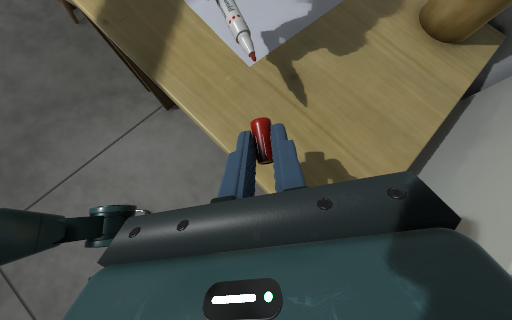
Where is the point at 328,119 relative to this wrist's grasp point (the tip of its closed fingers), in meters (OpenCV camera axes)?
(0.091, -0.036, 0.092)

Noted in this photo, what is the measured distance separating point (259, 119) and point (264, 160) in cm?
3.3

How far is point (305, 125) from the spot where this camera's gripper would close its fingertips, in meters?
0.109

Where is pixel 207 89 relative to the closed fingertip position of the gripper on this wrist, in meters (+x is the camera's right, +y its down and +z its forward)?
(-0.071, -0.076, 0.092)

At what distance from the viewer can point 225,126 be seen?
23.2cm

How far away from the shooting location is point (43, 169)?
36.12 inches

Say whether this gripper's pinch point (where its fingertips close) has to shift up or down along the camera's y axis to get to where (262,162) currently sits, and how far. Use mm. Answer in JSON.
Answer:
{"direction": "down", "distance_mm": 20}

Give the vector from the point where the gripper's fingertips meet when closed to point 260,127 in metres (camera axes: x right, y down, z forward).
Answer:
(-0.002, -0.007, -0.007)

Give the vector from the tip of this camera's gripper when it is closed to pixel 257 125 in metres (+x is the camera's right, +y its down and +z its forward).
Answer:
(-0.005, -0.009, -0.007)

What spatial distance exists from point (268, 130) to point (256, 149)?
1.8cm

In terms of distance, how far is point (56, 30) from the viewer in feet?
3.678

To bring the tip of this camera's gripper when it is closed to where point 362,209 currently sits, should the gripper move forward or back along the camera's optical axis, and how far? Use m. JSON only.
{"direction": "back", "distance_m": 0.099}

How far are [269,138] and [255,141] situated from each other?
0.011 m

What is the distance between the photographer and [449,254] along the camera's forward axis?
3.9 centimetres

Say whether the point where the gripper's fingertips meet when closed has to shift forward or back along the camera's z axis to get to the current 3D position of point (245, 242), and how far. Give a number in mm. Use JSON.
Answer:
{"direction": "back", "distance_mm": 97}

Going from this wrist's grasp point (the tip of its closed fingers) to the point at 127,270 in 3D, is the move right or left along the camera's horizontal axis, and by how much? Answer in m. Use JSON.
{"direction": "left", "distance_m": 0.046}

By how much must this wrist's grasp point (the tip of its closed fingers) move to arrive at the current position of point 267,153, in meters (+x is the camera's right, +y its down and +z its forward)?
(0.003, 0.014, -0.012)

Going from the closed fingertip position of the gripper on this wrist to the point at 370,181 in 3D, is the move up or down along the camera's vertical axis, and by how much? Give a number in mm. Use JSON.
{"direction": "down", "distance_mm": 26}

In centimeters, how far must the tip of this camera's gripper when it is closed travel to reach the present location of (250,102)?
10.9

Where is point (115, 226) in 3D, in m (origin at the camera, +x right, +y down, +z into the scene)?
(-0.353, 0.167, 0.456)
